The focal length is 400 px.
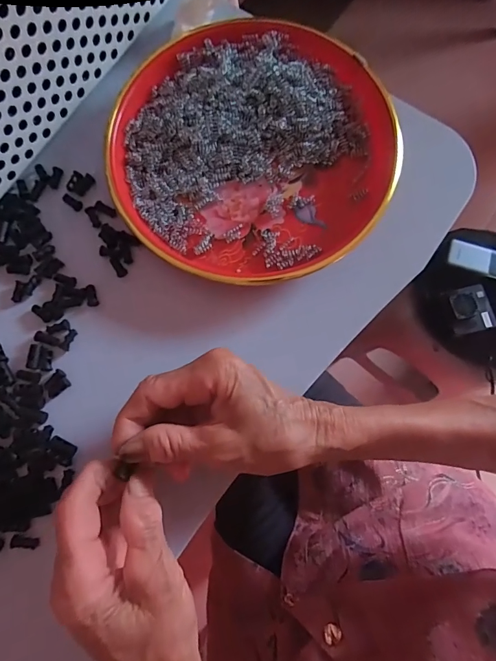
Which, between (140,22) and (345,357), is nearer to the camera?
(140,22)

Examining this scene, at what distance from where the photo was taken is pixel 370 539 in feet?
1.255

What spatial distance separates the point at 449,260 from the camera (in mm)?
695

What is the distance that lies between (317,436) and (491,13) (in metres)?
1.755

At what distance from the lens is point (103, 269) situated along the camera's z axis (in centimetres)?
31.2

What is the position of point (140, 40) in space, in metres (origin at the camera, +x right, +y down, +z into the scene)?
(-0.095, -0.256, 0.352)

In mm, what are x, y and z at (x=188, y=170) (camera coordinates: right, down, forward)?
(-47, -127, 318)

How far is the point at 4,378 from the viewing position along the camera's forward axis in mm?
292

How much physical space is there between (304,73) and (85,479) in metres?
0.332

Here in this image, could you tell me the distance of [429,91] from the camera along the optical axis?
4.981 feet

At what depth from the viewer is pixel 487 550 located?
356 millimetres

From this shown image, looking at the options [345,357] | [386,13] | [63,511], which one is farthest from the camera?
[386,13]

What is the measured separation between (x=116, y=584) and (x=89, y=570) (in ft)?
0.054

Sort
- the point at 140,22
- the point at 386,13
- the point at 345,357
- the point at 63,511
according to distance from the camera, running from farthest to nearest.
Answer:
the point at 386,13 → the point at 345,357 → the point at 140,22 → the point at 63,511

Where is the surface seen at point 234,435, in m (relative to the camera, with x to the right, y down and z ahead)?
(-0.007, 0.057, 0.218)

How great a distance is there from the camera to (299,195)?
31.8 cm

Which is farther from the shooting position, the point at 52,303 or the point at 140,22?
the point at 140,22

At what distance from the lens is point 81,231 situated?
319 mm

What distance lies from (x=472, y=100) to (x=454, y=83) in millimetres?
91

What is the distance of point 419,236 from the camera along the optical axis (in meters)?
0.336

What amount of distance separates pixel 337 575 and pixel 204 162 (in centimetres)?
37.7

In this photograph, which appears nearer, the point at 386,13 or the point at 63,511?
the point at 63,511

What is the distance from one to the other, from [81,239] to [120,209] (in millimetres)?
47
